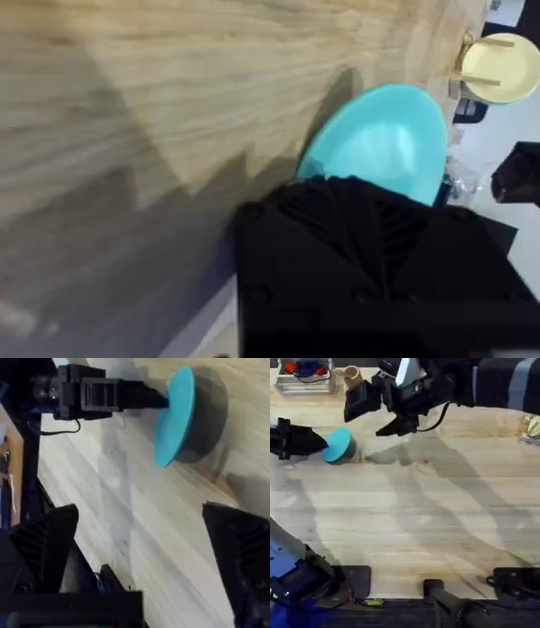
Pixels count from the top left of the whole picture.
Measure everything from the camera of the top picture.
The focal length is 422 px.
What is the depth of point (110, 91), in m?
0.087
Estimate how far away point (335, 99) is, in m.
0.192
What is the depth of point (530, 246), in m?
2.302
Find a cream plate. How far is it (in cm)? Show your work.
Position in the image: (503, 67)
Edge pixels: (503, 34), (503, 102)
Apparent size = 102 - 34 = 68 px
Real size ≈ 11.4 cm
Distance from the camera = focal length · real size / apparent size = 422 · 11.4 / 68 = 70.7 cm
